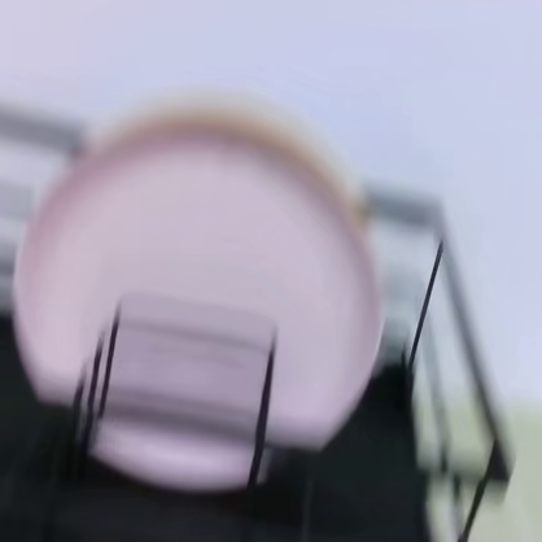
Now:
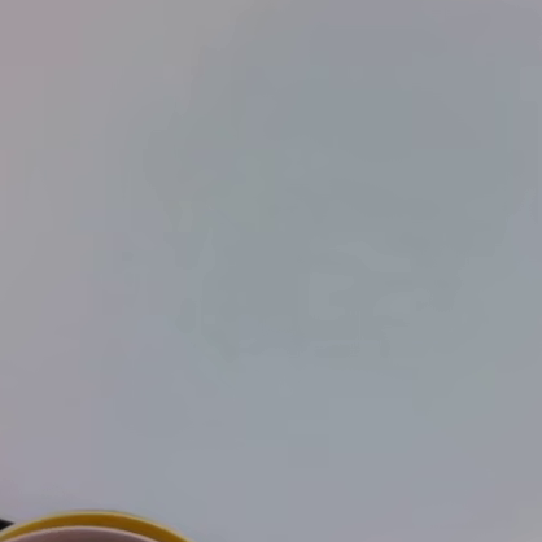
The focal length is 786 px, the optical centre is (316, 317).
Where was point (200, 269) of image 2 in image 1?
out of view
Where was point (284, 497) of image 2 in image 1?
[394, 114]
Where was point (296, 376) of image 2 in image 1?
out of view
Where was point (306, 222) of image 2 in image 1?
out of view
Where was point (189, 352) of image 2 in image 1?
out of view
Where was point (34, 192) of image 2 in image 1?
out of view
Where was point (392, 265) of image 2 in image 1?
out of view
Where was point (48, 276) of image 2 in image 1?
out of view
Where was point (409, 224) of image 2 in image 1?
out of view
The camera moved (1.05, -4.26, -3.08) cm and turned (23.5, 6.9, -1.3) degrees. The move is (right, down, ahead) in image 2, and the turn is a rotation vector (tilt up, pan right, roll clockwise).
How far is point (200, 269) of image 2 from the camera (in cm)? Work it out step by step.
In image 1: out of view, so can't triangulate
Estimated depth ≈ 54.4 cm
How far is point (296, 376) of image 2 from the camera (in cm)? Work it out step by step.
In image 1: out of view, so can't triangulate
Estimated depth ≈ 55.3 cm
